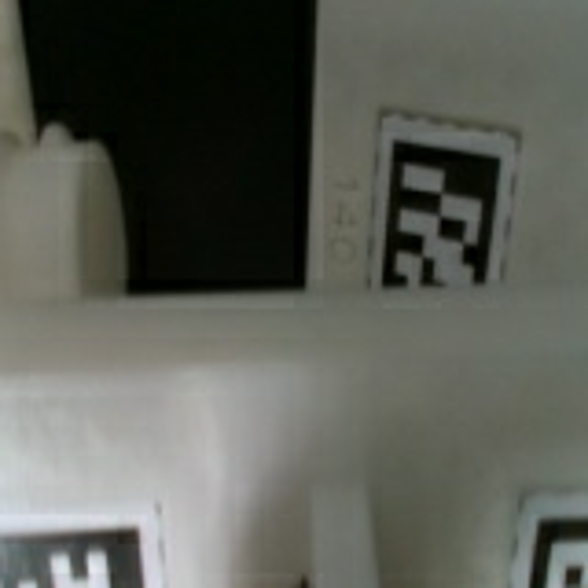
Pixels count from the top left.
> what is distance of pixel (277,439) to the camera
~7.3 cm
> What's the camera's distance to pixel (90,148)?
~10.2 cm
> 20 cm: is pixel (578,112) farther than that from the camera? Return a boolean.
false
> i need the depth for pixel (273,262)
~13.0 cm
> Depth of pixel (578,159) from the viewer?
~10.7 cm
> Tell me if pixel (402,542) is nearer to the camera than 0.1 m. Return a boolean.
true
